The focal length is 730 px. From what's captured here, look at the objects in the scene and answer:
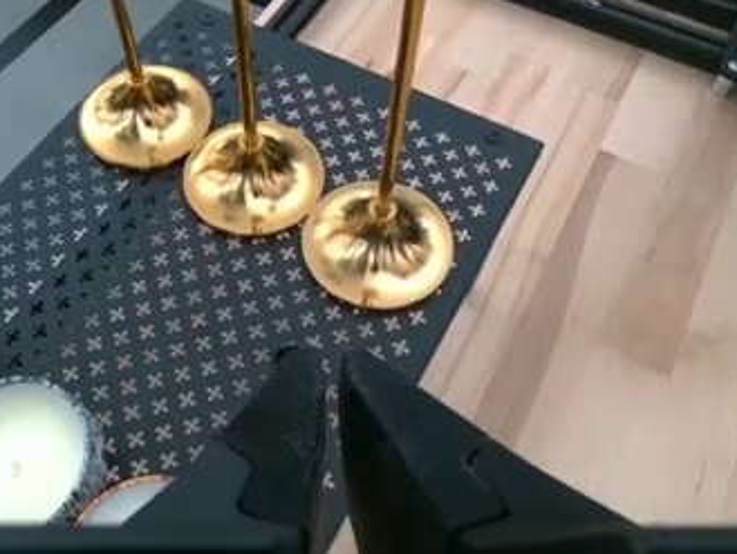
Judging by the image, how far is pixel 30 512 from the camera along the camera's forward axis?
0.744ft

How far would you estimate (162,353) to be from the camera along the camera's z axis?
0.30m

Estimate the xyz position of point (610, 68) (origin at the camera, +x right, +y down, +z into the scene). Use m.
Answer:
(0.189, -0.166, 0.602)

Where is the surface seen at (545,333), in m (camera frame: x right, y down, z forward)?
(0.109, 0.035, 0.477)

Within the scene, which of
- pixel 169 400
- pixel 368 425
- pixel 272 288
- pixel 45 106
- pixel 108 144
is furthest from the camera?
pixel 45 106

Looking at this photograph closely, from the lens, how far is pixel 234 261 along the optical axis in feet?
1.06

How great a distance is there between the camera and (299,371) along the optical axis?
0.316 feet

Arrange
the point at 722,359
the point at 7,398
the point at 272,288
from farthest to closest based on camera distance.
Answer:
the point at 722,359 → the point at 272,288 → the point at 7,398

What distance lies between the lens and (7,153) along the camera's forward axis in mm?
1497

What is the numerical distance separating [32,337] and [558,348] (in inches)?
12.38

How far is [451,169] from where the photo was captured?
1.178ft

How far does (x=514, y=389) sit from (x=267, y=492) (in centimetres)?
40.6

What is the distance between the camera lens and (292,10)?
588 millimetres

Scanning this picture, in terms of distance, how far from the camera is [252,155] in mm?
332

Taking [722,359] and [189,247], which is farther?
[722,359]

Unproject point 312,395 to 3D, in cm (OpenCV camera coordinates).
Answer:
(-0.7, 1.4, 8.7)

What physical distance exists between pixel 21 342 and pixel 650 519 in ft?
1.13

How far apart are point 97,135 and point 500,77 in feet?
1.15

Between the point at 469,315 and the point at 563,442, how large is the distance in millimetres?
94

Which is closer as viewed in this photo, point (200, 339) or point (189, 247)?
point (200, 339)

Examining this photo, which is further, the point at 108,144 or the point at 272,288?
the point at 108,144

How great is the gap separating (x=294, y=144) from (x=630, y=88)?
1.156 ft

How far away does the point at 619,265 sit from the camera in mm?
507
